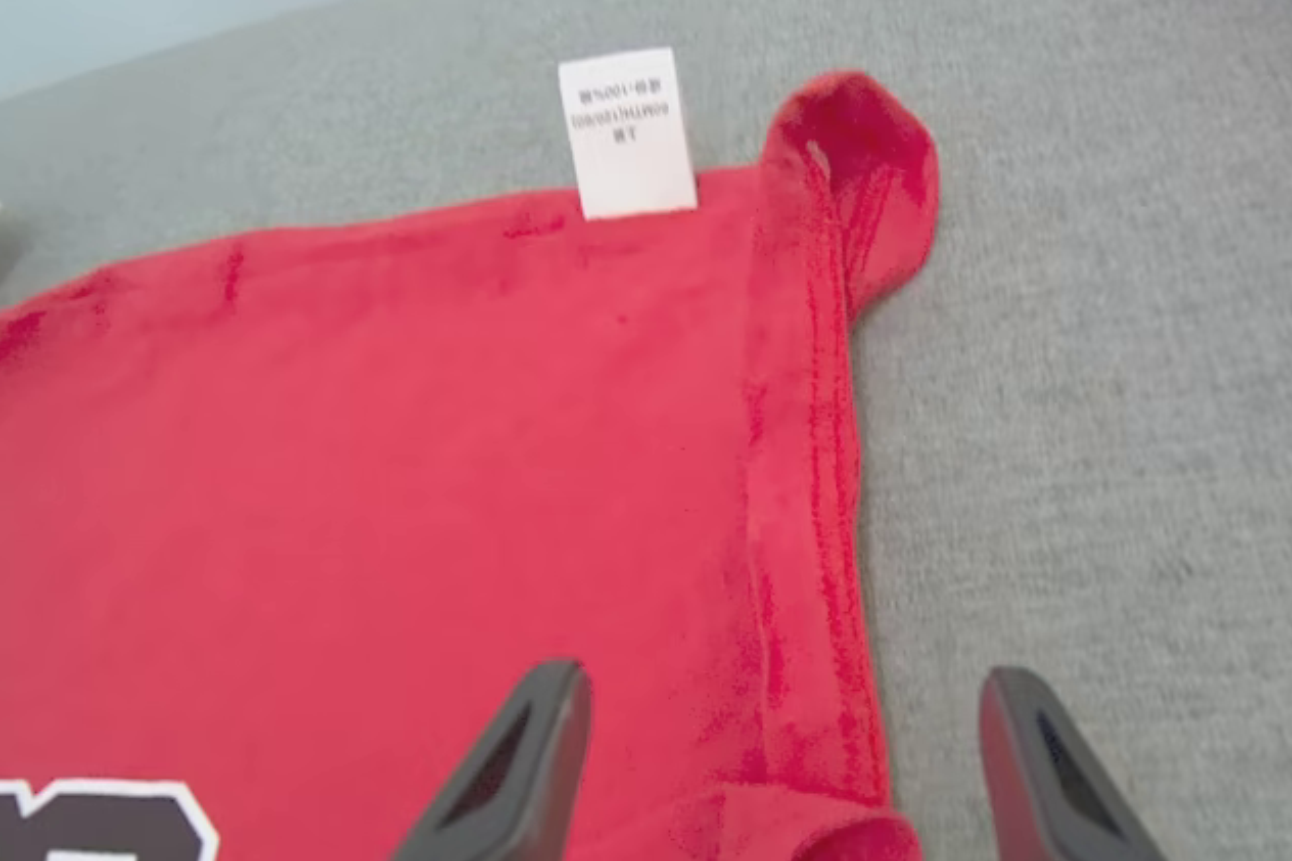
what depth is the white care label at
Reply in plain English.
22.2cm, roughly.
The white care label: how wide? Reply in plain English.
Something like 2.6cm.
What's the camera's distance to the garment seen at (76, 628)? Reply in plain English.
Roughly 21.1cm.
